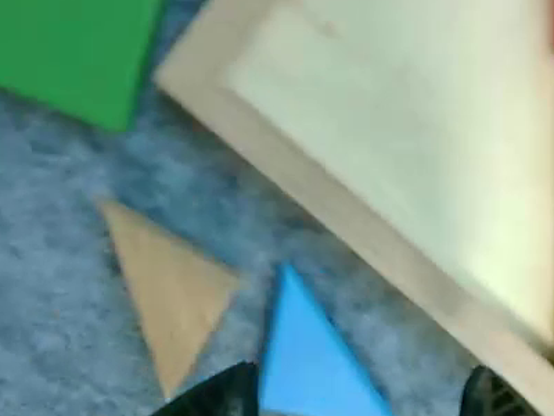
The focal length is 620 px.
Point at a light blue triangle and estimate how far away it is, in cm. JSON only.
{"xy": [316, 370], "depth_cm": 14.3}
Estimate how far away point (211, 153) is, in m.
0.138
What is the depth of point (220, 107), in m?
0.127
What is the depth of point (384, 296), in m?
0.146
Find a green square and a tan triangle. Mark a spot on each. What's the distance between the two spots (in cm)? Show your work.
Green square: pixel (58, 22), depth ≈ 12.2 cm
Tan triangle: pixel (171, 293), depth ≈ 13.8 cm
Gap in the image plane ≈ 5.6 cm
Depth gap = 13.8 − 12.2 = 1.6 cm
Distance = √(gap in the image plane² + depth gap²) = √(5.6² + 1.6²) = 5.8 cm
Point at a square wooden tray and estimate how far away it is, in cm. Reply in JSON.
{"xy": [394, 111], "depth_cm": 13.2}
